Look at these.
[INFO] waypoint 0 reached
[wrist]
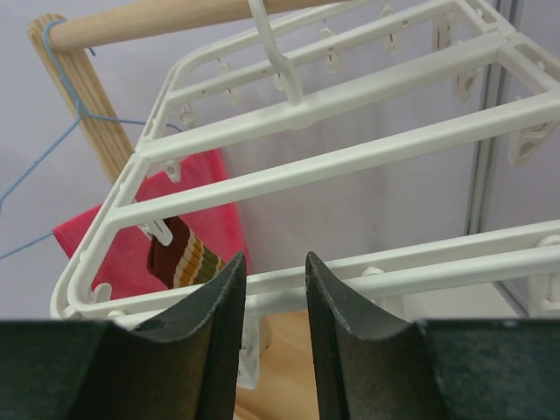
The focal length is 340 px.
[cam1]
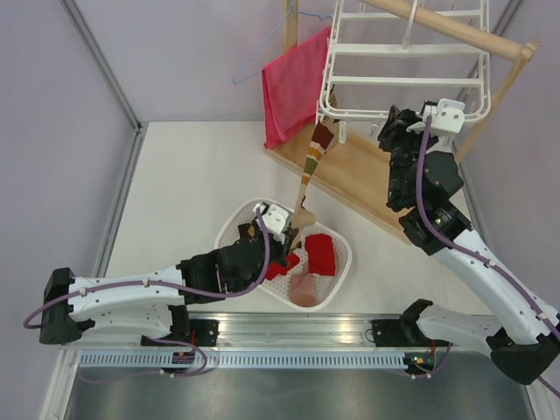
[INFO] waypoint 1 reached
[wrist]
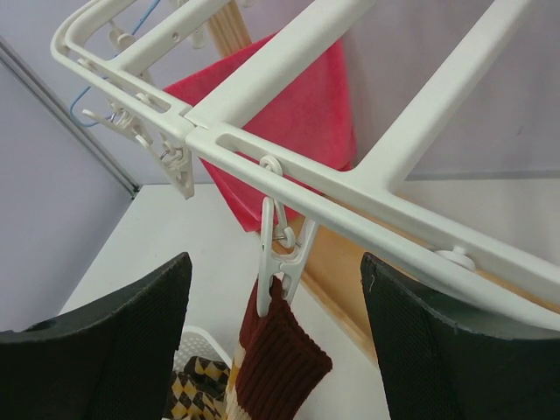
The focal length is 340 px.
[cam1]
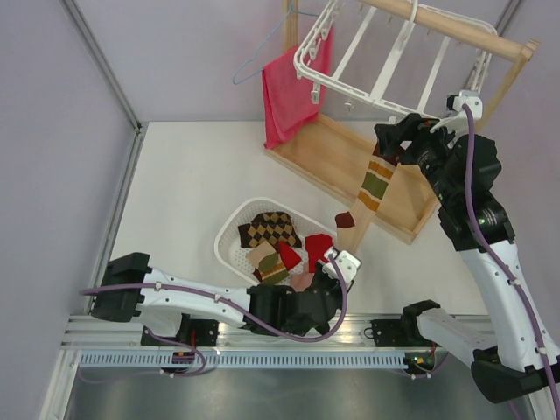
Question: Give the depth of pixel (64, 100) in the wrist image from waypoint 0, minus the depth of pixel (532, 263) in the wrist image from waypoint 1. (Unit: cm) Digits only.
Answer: 30.6

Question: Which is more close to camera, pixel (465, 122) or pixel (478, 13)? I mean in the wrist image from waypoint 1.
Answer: pixel (478, 13)

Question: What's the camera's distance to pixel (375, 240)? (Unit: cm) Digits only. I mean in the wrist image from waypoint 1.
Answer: 11.4

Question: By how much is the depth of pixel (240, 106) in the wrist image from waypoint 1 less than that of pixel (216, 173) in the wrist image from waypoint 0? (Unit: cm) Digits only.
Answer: 42.1

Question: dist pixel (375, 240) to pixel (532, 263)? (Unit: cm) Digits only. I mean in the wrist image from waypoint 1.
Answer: 4.7

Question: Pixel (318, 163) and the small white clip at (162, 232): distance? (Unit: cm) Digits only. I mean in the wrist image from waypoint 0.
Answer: 16.4

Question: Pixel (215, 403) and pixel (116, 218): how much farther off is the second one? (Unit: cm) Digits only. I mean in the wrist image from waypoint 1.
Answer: 54.8

